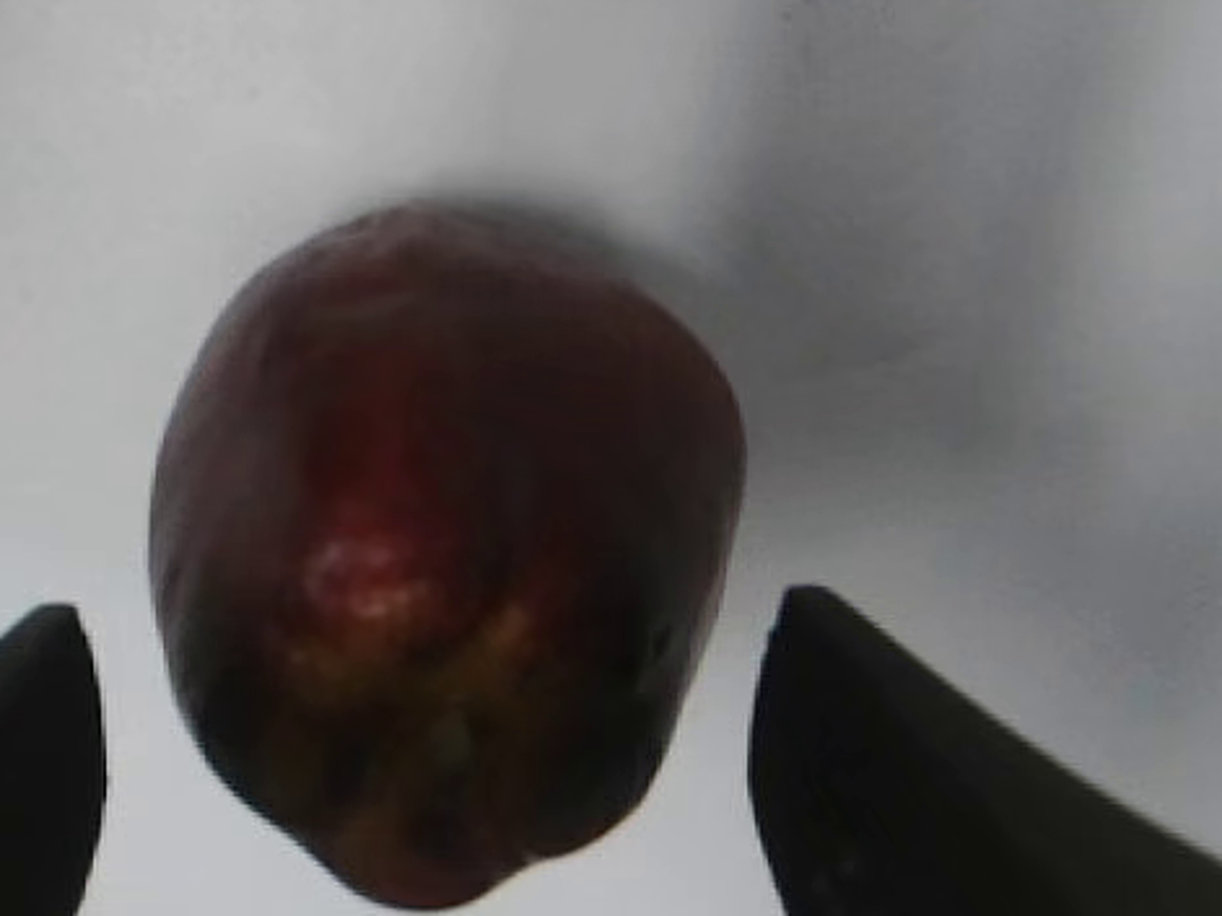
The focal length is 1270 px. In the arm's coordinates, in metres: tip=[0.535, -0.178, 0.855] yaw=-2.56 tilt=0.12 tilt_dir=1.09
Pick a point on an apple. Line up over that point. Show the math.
Apple: pixel (486, 647)
Going straight down, the gripper lands at: (432, 705)
Error right in the picture ≈ 0.005 m
Error up in the picture ≈ 0.013 m
Picture right, in the arm's axes = (cos(yaw), sin(yaw)) = (cos(-2.56), sin(-2.56)) = (-0.836, -0.549)
Picture up, in the arm's axes = (-sin(yaw), cos(yaw)) = (0.549, -0.836)
Move = error right × picture right + error up × picture up = 0.005 × (-0.836, -0.549) + 0.013 × (0.549, -0.836) = (0.003, -0.014) m
Target = tip + move = (0.535, -0.178) + (0.003, -0.014) = (0.538, -0.192) m
Distance to move = √(0.003² + (-0.014)²) = 0.014 m
Lined up before the move (within 0.02 m)? 0.014 < 0.02, so yes
